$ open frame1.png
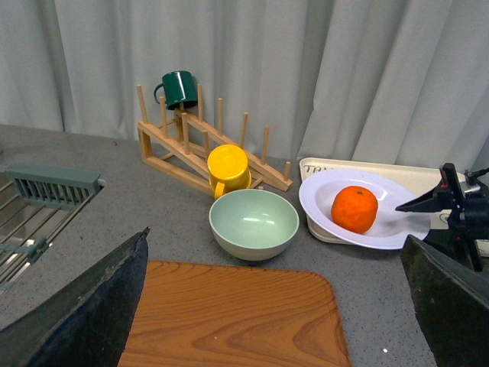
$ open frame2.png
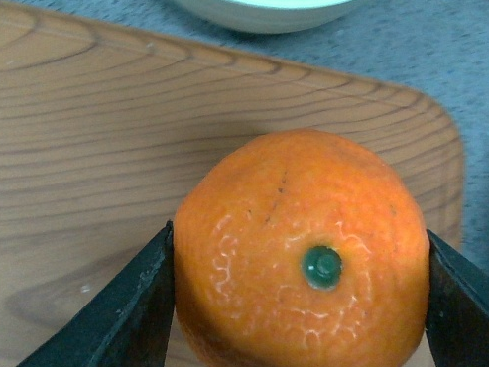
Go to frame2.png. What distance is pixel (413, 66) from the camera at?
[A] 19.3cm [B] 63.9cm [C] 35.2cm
[A]
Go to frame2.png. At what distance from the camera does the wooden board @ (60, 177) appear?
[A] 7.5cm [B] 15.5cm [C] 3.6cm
[B]
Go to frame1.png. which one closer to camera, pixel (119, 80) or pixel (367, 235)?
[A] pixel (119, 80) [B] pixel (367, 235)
[B]
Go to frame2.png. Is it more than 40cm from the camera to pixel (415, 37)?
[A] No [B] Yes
[A]
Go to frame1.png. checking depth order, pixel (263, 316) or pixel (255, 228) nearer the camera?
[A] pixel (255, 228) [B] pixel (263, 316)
[B]
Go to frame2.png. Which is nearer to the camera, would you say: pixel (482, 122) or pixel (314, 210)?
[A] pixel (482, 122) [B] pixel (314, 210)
[B]
